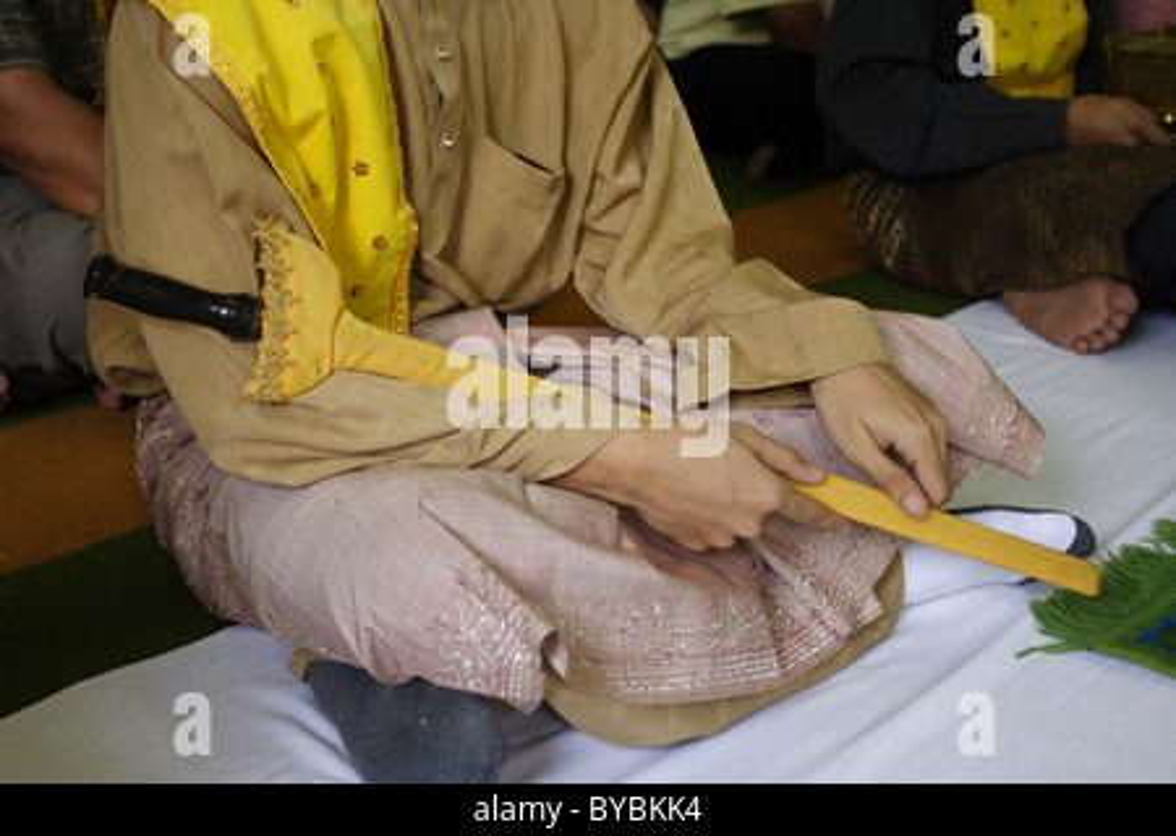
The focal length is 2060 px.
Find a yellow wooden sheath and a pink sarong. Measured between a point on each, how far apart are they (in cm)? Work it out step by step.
Yellow wooden sheath: pixel (955, 534), depth ≈ 153.2 cm
Pink sarong: pixel (555, 557), depth ≈ 144.2 cm
Difference in the image plane ≈ 29.6 cm
Depth difference = 153.2 − 144.2 = 9.0 cm
Straight-line distance = √(difference in the image plane² + depth difference²) = √(29.6² + 9.0²) = 30.9 cm
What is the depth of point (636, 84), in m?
1.71
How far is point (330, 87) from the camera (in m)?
1.53
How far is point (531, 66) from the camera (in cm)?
168.7
